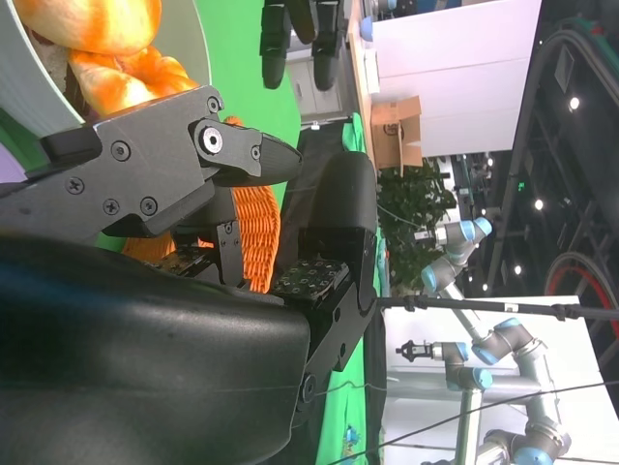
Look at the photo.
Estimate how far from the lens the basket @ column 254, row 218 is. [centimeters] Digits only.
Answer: 53.8
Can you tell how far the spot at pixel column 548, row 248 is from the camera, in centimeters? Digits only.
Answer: 522.9
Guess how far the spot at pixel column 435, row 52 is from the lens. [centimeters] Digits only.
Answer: 232.2
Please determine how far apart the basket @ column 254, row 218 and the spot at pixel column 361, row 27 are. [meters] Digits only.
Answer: 1.898
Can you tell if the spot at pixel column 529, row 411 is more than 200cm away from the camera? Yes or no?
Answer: No
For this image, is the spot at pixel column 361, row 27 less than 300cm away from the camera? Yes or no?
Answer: Yes
